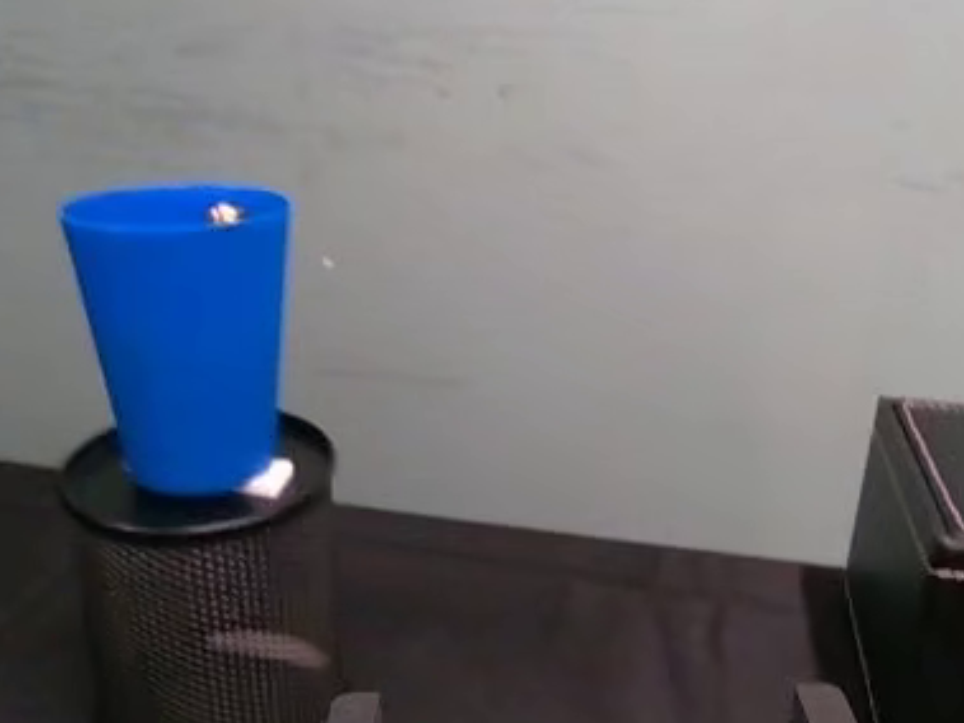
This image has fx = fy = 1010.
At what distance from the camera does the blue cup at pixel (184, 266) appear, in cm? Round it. Approx. 26 centimeters.
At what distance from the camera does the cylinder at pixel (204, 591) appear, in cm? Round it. Approx. 28 centimeters.
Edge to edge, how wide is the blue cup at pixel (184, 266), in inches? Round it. Approx. 2 inches.
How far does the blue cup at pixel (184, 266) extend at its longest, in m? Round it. Approx. 0.09 meters.
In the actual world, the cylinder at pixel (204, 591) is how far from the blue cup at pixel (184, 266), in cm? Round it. Approx. 9 centimeters.
